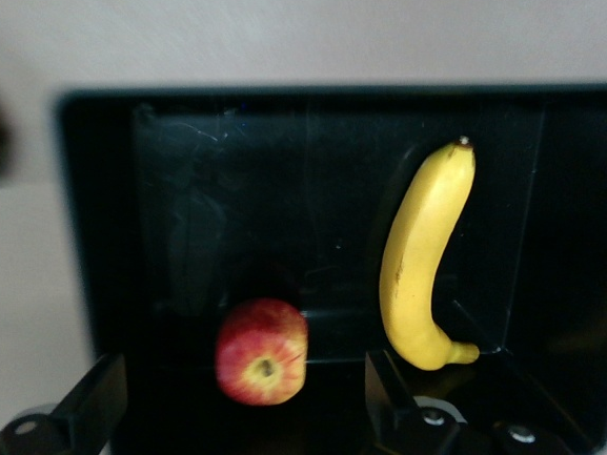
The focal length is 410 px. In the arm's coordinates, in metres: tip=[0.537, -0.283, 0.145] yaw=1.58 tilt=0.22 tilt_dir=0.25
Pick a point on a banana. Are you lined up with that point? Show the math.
Banana: at (437, 194)
Spot straight below the gripper: (249, 228)
Error right in the image ~ 0.128 m
Error up in the image ~ 0.033 m
Image right, in the arm's axes = (cos(yaw), sin(yaw)) = (cos(1.58), sin(1.58)) = (-0.009, 1.000)
Image up, in the arm's axes = (-sin(yaw), cos(yaw)) = (-1.000, -0.009)
Move = error right * image right + error up * image up = 0.128 * (-0.009, 1.000) + 0.033 * (-1.000, -0.009) = (-0.034, 0.128) m
Goal = tip + move = (0.537, -0.283) + (-0.034, 0.128) = (0.503, -0.155) m
Distance to move = sqrt((-0.034)**2 + 0.128**2) = 0.132 m
Lined up (within 0.02 m)? 0.132 >= 0.02, so no
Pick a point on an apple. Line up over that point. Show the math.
Apple: at (262, 339)
Spot straight below the gripper: (249, 228)
Error right in the image ~ 0.006 m
Error up in the image ~ -0.056 m
Image right, in the arm's axes = (cos(yaw), sin(yaw)) = (cos(1.58), sin(1.58)) = (-0.009, 1.000)
Image up, in the arm's axes = (-sin(yaw), cos(yaw)) = (-1.000, -0.009)
Move = error right * image right + error up * image up = 0.006 * (-0.009, 1.000) + (-0.056) * (-1.000, -0.009) = (0.056, 0.007) m
Goal = tip + move = (0.537, -0.283) + (0.056, 0.007) = (0.593, -0.276) m
Distance to move = sqrt(0.056**2 + 0.007**2) = 0.056 m
Lined up before the move (within 0.02 m)? 0.056 >= 0.02, so no
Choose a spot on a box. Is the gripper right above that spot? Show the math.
Box: at (215, 198)
Spot straight below the gripper: (249, 228)
Error right in the image ~ -0.025 m
Error up in the image ~ 0.026 m
Image right, in the arm's axes = (cos(yaw), sin(yaw)) = (cos(1.58), sin(1.58)) = (-0.009, 1.000)
Image up, in the arm's axes = (-sin(yaw), cos(yaw)) = (-1.000, -0.009)
Move = error right * image right + error up * image up = -0.025 * (-0.009, 1.000) + 0.026 * (-1.000, -0.009) = (-0.026, -0.025) m
Goal = tip + move = (0.537, -0.283) + (-0.026, -0.025) = (0.511, -0.308) m
Distance to move = sqrt((-0.026)**2 + (-0.025)**2) = 0.036 m
Lined up (within 0.02 m)? 0.036 >= 0.02, so no
